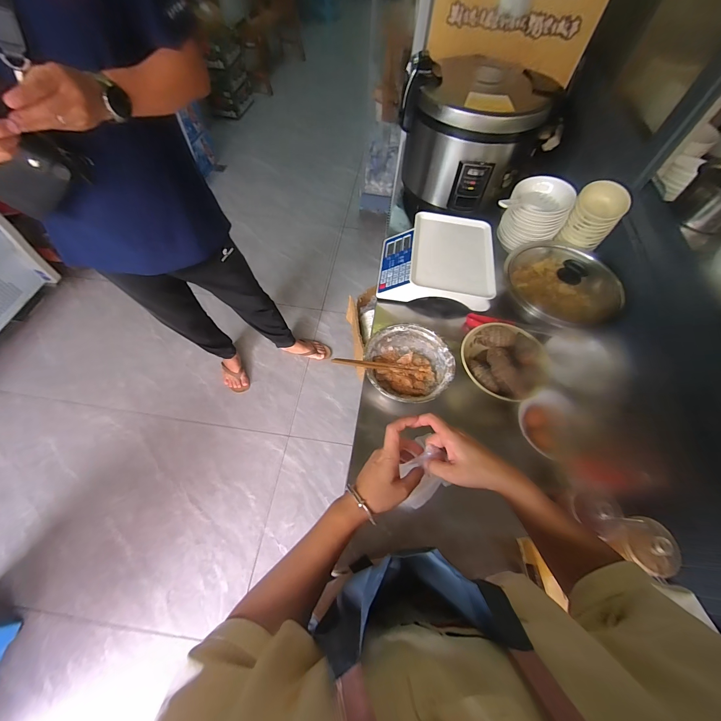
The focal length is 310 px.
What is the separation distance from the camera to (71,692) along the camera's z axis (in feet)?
3.245

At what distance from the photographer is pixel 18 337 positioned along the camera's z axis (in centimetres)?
163.2

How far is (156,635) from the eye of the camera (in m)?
1.082

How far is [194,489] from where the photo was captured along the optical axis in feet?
4.187

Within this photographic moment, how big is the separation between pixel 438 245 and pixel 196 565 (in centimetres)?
140.4

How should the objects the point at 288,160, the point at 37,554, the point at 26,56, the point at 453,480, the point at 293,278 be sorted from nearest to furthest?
the point at 453,480, the point at 26,56, the point at 37,554, the point at 293,278, the point at 288,160

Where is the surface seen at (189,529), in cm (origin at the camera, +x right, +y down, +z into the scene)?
(-66.2, 65.5, 120.1)

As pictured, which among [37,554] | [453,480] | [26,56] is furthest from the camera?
[37,554]

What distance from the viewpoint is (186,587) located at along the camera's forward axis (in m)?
1.136

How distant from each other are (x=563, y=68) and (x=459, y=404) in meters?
1.109

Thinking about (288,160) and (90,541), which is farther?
(288,160)

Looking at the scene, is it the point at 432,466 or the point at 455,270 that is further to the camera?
the point at 455,270

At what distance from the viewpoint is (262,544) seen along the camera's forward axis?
4.044 feet

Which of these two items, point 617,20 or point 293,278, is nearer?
point 617,20

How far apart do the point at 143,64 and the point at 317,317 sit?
122.3 cm

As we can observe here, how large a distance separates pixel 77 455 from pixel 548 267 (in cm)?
193.1

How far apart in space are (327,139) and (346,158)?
26.5 cm

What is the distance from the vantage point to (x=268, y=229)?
200.8 cm

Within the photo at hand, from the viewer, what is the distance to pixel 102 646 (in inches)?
41.19

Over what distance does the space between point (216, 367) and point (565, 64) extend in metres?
1.774

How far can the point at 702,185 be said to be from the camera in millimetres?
671

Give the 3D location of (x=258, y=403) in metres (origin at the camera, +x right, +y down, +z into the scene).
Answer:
(-0.496, 0.209, 1.508)

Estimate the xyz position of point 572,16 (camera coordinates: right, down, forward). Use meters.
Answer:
(0.593, -0.962, 0.870)
